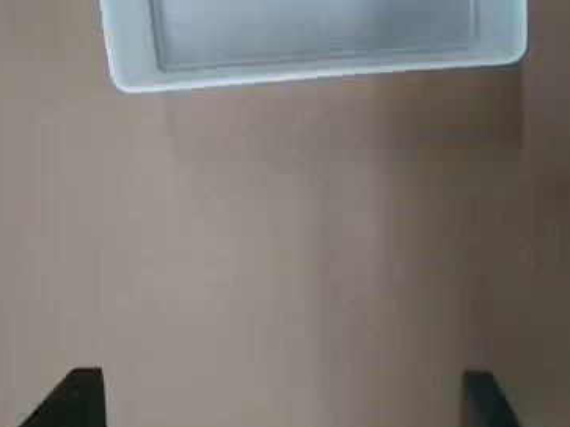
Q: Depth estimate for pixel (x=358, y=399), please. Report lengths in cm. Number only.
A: 64.3
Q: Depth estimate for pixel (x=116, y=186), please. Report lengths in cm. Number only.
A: 59.9
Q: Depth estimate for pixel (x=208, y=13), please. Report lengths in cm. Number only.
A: 55.7
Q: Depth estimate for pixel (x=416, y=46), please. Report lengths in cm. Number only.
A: 55.5
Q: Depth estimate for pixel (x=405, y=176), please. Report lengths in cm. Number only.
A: 58.3
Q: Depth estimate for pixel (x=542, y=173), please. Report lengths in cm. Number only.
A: 57.5
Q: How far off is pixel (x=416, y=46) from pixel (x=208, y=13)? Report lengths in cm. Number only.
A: 19.6
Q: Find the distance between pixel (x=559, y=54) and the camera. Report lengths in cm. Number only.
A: 54.7
